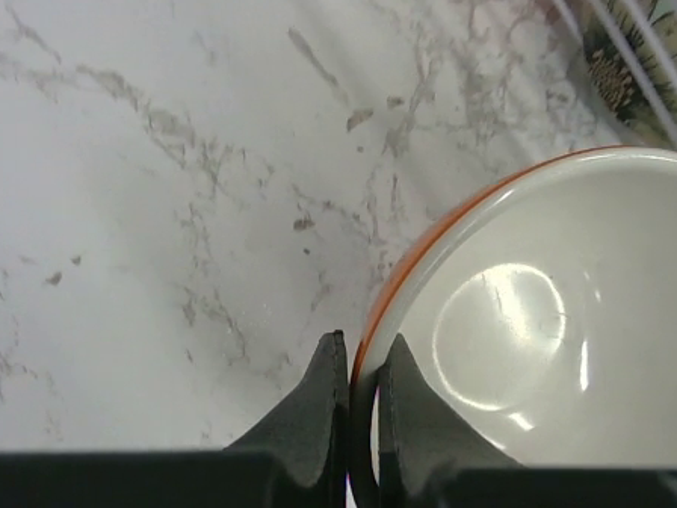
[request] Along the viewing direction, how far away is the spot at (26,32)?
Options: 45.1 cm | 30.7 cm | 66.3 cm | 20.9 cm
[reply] 30.7 cm
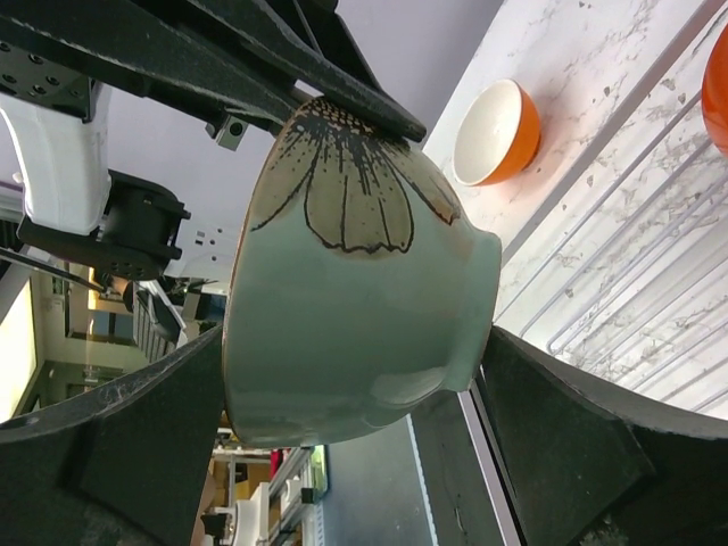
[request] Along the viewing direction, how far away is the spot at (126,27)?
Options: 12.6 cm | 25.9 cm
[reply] 12.6 cm
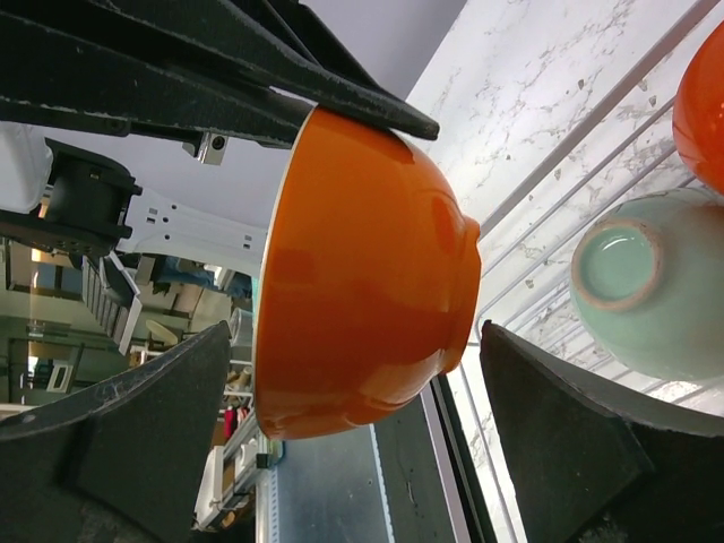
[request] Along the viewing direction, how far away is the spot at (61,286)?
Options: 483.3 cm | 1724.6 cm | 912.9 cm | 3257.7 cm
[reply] 483.3 cm
